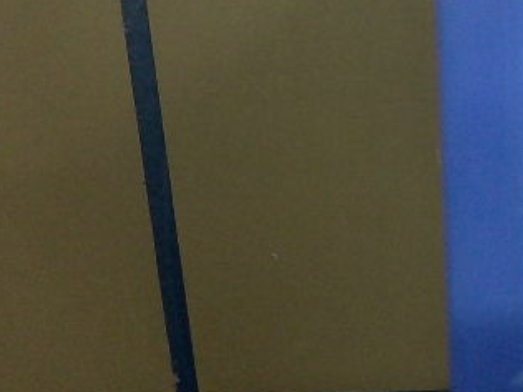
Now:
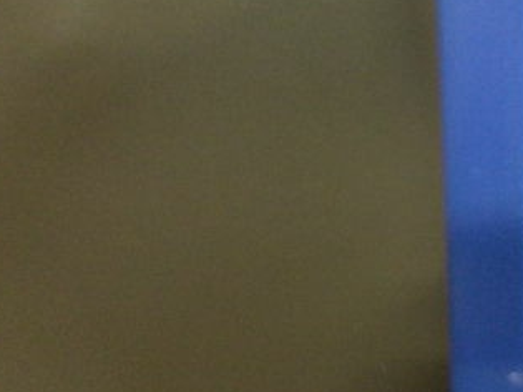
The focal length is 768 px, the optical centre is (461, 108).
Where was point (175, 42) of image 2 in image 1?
out of view
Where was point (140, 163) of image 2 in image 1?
out of view
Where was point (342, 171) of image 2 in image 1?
out of view
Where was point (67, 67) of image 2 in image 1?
out of view
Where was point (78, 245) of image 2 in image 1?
out of view
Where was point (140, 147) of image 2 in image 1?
out of view
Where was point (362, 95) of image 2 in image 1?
out of view
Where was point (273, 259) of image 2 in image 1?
out of view
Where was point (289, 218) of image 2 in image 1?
out of view
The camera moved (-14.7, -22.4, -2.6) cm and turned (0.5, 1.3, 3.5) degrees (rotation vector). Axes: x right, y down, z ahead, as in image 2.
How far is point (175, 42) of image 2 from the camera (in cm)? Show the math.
In image 1: out of view, so can't triangulate
Depth by eye ≈ 27.2 cm
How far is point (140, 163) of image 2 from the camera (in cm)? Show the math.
In image 1: out of view, so can't triangulate
Depth by eye ≈ 28.1 cm
